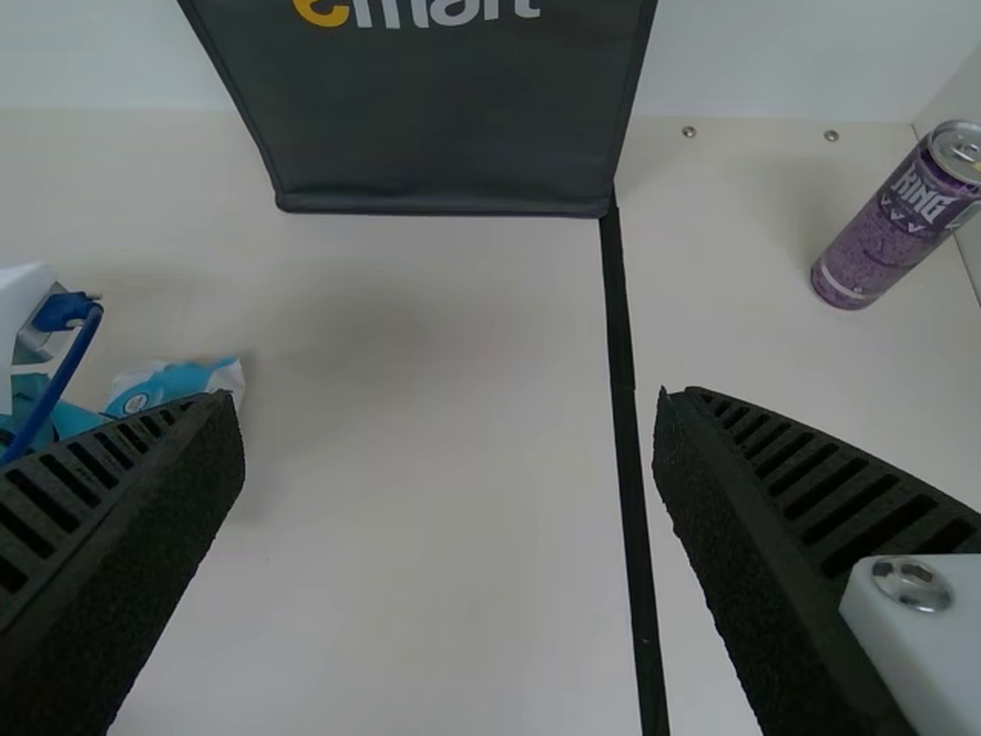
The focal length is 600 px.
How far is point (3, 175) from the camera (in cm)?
55.0
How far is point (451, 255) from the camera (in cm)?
52.1
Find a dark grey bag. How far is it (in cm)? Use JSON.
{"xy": [383, 106], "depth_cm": 44.3}
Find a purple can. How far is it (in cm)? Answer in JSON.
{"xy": [931, 195], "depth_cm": 38.2}
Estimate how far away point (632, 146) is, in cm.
57.8
